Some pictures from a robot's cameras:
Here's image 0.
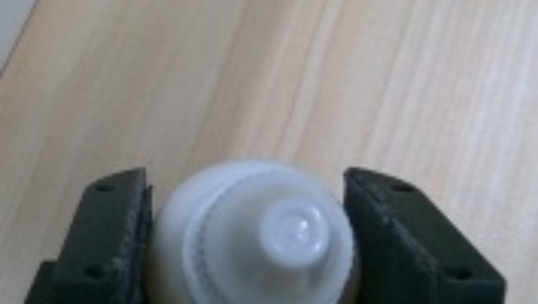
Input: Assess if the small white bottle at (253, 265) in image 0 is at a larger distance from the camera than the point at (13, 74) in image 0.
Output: No.
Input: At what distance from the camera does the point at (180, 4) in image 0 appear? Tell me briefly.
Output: Approximately 19.2 centimetres.
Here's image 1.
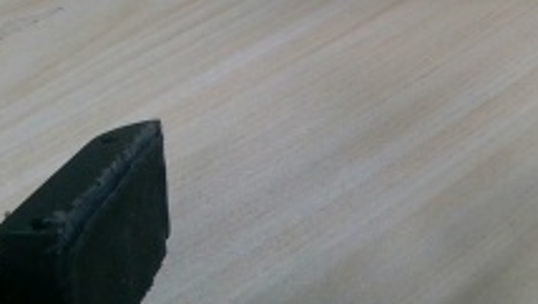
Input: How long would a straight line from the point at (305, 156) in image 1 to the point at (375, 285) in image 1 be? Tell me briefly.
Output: Roughly 3.9 centimetres.
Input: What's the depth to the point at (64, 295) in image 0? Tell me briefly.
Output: About 7.2 centimetres.
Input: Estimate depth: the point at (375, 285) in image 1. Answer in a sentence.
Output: It's roughly 13.1 centimetres from the lens.
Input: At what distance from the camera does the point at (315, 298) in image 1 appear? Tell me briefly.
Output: About 13.0 centimetres.
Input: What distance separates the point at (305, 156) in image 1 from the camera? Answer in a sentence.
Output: It's about 14.9 centimetres away.
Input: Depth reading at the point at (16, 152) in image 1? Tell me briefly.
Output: 15.5 centimetres or so.
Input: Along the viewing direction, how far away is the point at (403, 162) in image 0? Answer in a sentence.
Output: That's 18.5 centimetres.
